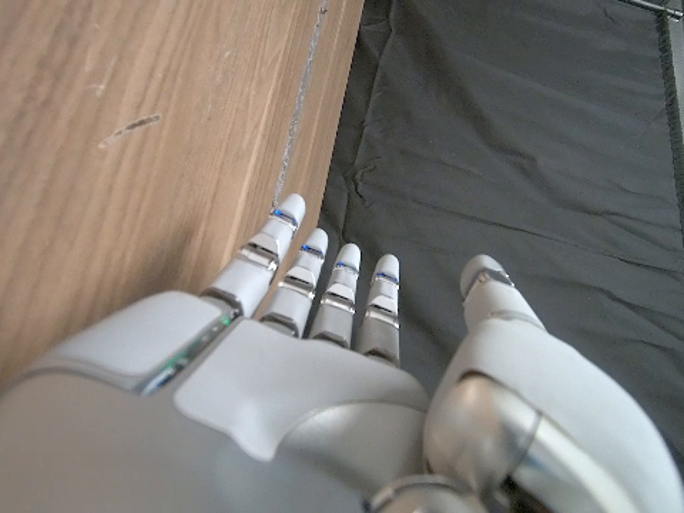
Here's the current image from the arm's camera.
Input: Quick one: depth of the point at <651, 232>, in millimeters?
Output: 684 millimeters.
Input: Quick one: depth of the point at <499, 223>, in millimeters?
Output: 662 millimeters.
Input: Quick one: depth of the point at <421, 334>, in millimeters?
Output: 587 millimeters.
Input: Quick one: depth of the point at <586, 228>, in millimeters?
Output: 675 millimeters.
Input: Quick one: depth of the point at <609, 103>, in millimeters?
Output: 781 millimeters.
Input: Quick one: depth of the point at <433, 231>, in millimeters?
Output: 644 millimeters.
